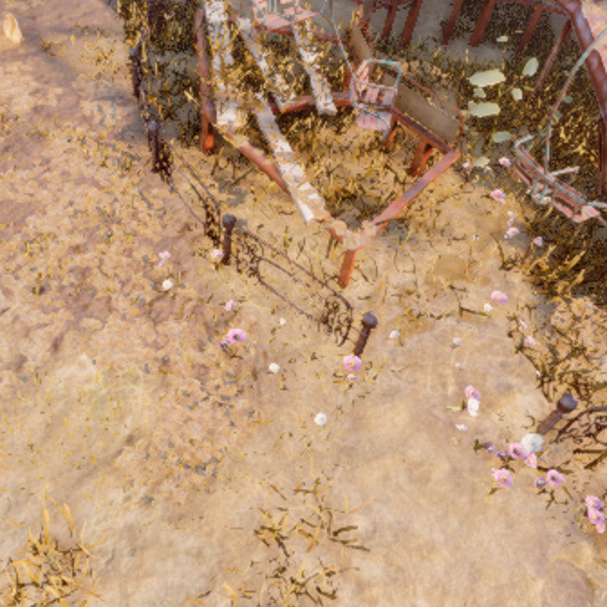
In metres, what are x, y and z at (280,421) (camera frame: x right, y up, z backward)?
(-0.24, -1.18, -5.73)

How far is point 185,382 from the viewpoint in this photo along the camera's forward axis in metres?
5.80

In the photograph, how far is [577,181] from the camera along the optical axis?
30.3 feet

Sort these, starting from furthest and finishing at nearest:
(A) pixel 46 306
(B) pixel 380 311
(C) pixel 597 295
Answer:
(C) pixel 597 295 → (B) pixel 380 311 → (A) pixel 46 306

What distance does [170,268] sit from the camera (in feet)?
21.5

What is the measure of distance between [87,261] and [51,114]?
3.21m

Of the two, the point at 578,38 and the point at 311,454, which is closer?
the point at 311,454

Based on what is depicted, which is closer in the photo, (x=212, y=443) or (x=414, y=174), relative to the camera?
(x=212, y=443)

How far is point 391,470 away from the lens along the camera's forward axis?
5609mm

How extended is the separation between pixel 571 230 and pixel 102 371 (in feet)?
22.4

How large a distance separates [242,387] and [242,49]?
6.64m

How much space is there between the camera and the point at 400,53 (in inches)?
508

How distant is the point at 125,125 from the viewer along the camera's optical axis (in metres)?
8.57

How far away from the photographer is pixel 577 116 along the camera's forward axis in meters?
10.6

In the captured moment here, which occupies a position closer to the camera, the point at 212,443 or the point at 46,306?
the point at 212,443

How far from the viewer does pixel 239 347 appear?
20.3 ft

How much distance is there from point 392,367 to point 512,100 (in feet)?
23.0

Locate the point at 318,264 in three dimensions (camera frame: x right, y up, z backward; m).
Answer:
(0.17, 0.48, -7.29)

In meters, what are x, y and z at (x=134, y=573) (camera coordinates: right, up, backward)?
(-1.42, -2.25, -4.72)

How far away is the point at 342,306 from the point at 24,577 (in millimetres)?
4221

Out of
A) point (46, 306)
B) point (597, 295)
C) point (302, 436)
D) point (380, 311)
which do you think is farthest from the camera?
point (597, 295)

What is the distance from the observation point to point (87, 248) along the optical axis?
267 inches

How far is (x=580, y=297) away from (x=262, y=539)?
533cm
